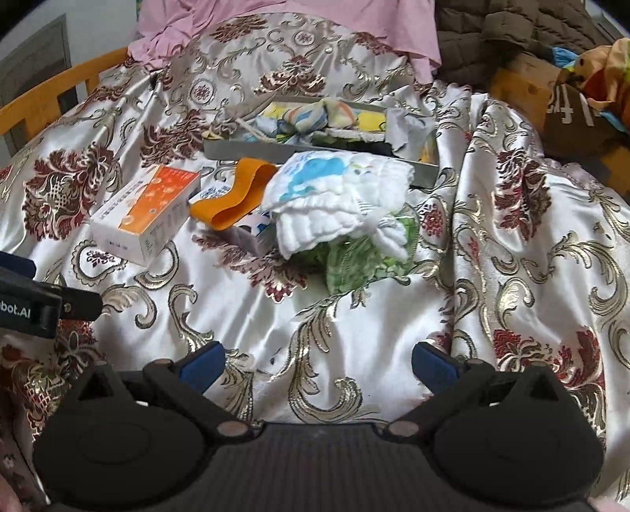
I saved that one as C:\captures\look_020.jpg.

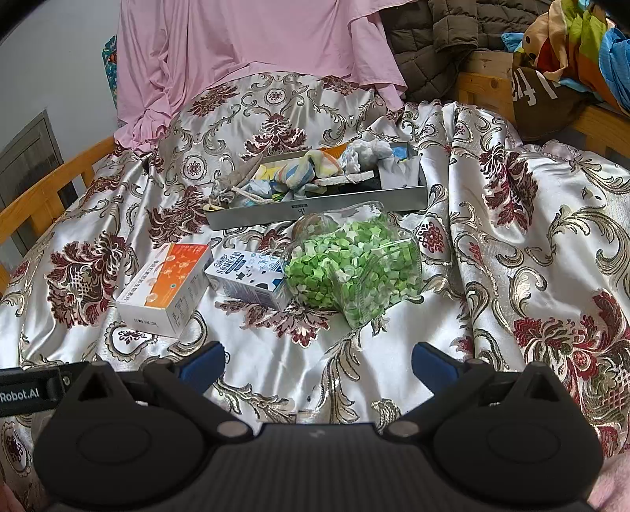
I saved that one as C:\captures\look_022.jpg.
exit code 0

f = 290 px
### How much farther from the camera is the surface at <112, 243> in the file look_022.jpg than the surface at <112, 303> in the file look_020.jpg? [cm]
18.5

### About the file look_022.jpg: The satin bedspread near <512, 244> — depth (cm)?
31.3

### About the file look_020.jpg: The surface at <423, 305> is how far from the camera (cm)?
25.5

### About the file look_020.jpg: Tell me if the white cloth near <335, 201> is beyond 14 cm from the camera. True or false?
true

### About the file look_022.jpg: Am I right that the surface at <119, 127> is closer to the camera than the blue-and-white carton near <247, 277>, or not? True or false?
false

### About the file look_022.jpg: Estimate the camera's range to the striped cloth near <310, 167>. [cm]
41.3

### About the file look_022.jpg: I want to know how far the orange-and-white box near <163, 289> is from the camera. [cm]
29.0

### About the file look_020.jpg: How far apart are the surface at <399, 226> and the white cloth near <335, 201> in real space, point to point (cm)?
4.9

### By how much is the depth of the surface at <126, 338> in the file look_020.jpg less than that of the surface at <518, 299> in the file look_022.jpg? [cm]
5.8

